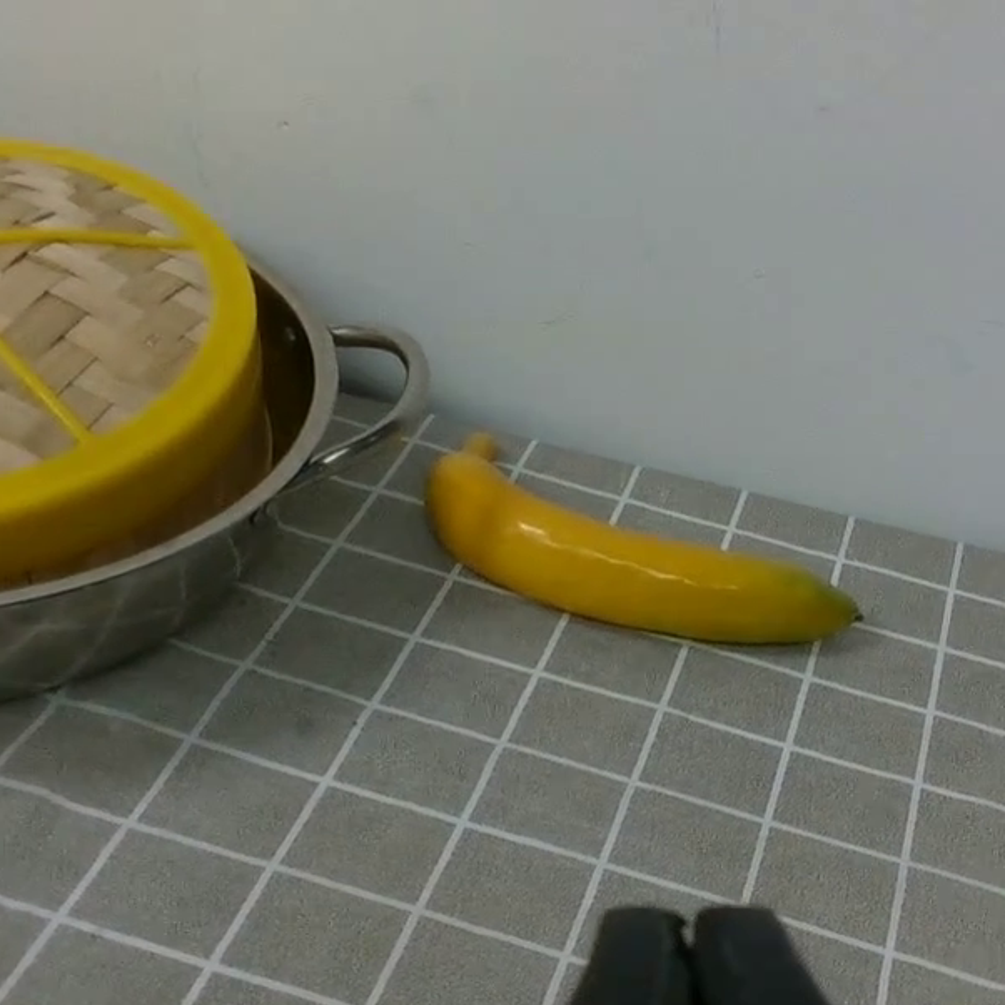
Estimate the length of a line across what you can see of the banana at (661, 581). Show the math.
True span ≈ 16.1 cm
Edges: (427, 483), (804, 642)
Span in the image = √((804 − 427)² + (642 − 483)²) = 409 px
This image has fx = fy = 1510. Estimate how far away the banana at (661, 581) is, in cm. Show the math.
Depth = focal length × true span / span in the image = 1510 × 16.1 / 409 = 59.4 cm
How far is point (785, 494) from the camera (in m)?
0.677
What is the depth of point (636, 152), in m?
0.590
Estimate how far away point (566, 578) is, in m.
0.571
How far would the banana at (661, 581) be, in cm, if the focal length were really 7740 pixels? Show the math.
Depth = focal length × true span / span in the image = 7740 × 16.1 / 409 = 304.7 cm
